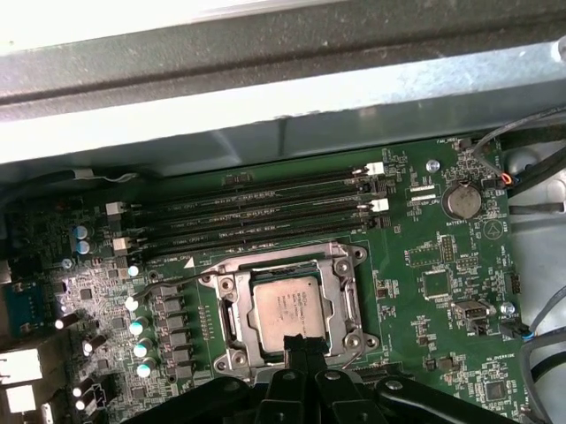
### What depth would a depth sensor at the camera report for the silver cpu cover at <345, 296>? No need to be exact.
about 21 centimetres

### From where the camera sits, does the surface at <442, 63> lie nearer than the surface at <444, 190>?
yes

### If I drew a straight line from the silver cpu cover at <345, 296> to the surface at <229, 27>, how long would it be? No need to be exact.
about 17 centimetres

